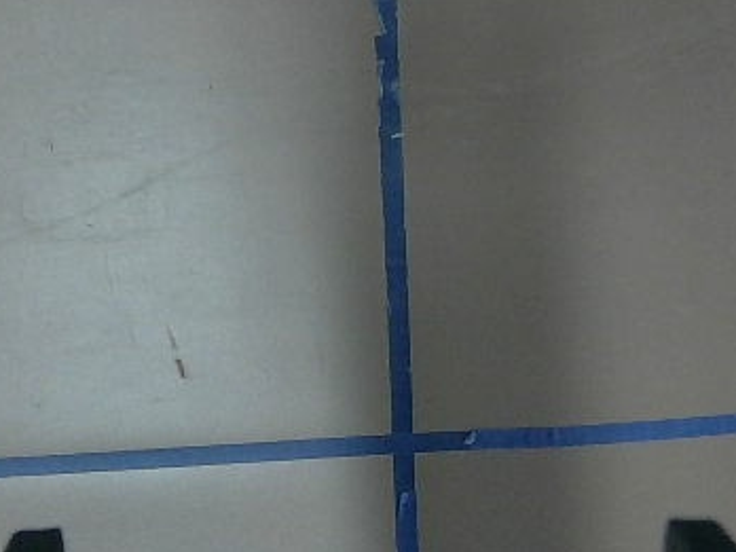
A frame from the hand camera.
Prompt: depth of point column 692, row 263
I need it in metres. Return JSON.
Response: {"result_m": 0.465}

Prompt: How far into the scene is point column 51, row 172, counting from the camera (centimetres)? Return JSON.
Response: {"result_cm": 43.0}

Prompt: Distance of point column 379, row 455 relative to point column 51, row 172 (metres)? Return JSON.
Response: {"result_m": 0.204}

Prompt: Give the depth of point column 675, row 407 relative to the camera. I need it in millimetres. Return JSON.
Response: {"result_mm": 484}

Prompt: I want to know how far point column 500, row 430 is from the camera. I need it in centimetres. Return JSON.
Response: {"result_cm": 48.1}

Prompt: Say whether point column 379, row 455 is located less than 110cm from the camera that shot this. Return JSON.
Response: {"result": true}

